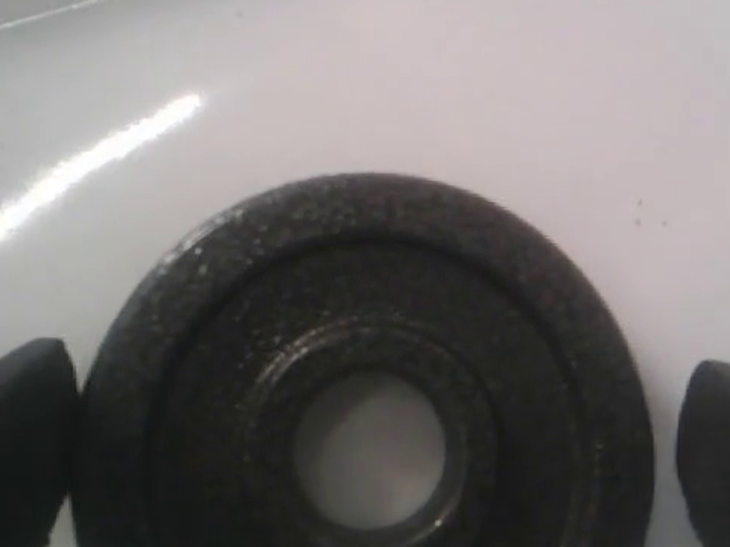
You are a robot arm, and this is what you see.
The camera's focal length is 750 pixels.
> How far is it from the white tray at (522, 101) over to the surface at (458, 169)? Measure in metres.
Roughly 0.021 metres in a straight line.
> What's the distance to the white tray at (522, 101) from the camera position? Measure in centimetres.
About 15.8 centimetres from the camera.
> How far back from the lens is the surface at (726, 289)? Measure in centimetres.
I'd say 15.1 centimetres.
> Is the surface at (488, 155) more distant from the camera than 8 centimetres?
yes
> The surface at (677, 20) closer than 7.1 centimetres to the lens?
no
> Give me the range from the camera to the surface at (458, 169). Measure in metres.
The surface at (458, 169) sits about 0.154 metres away.
